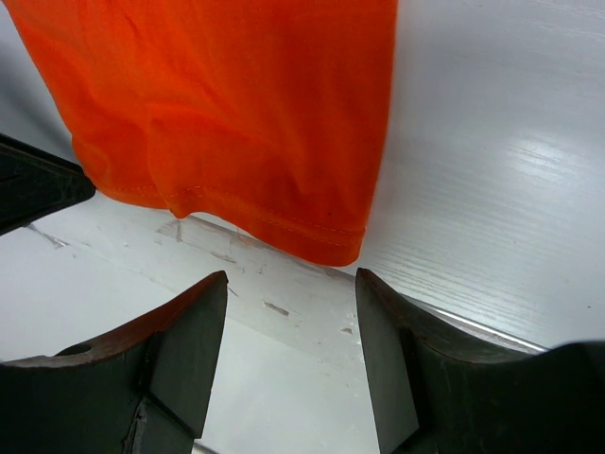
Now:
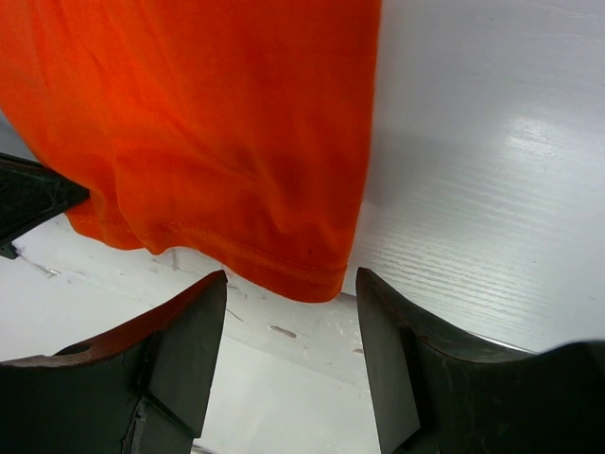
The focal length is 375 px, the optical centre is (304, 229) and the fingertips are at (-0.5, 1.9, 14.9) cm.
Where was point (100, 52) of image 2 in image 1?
[139, 18]
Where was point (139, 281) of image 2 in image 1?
[143, 253]
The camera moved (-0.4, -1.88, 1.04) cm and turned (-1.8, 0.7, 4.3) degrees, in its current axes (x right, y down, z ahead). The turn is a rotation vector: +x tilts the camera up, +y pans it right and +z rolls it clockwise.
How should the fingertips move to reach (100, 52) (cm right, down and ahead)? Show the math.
In image 1: (139, 18)
Lens distortion: small
Without the rotation = (139, 18) rotated by (1.8, -0.7, -4.3) degrees = (114, 14)
Disparity in y = 14 - 52 = -38 px
Pixels from centre = 14 - 229 = -215 px
Depth = (focal length * move down - pixels from centre * move ahead) / disparity = (375 * (-1.88) - (-215) * 1.04) / (-38) = (-705 - (-223.6)) / (-38) = -481.4 / (-38) = 12.7 cm
Right of the camera = (x - centre x) * depth / focal length = (100 - 304) * 12.7 / 375 = -6.9 cm
Down from the camera = (y - centre y) * depth / focal length = (52 - 229) * 12.7 / 375 = -6.0 cm
From the fingertips = (right, down, depth) - fingertips = (-6.9, -6.0, 12.7) - (-0.5, 1.9, 14.9) = (-6.4, -7.9, -2.2) cm
Between the fingers? no
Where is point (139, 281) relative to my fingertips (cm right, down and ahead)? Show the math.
In image 1: (143, 253)
Lens distortion: small
Without the rotation = (143, 253) rotated by (1.8, -0.7, -4.3) degrees = (140, 254)
Disparity in y = 254 - 281 = -27 px
Pixels from centre = 254 - 229 = 25 px
Depth = (focal length * move down - pixels from centre * move ahead) / disparity = (375 * (-1.88) - 25 * 1.04) / (-27) = (-705 - 26) / (-27) = -731 / (-27) = 27.1 cm
Right of the camera = (x - centre x) * depth / focal length = (139 - 304) * 27.1 / 375 = -11.9 cm
Down from the camera = (y - centre y) * depth / focal length = (281 - 229) * 27.1 / 375 = 3.8 cm
From the fingertips = (right, down, depth) - fingertips = (-11.9, 3.8, 27.1) - (-0.5, 1.9, 14.9) = (-11.4, 1.9, 12.2) cm
Between the fingers? no
